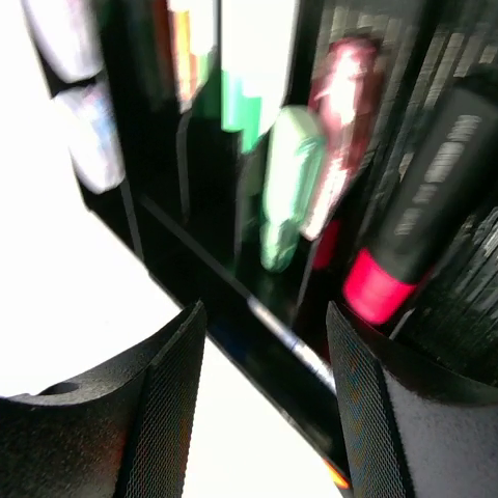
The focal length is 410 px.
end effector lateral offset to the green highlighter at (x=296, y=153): 1.1 cm to the right
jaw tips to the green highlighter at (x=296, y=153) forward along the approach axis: 4.3 cm
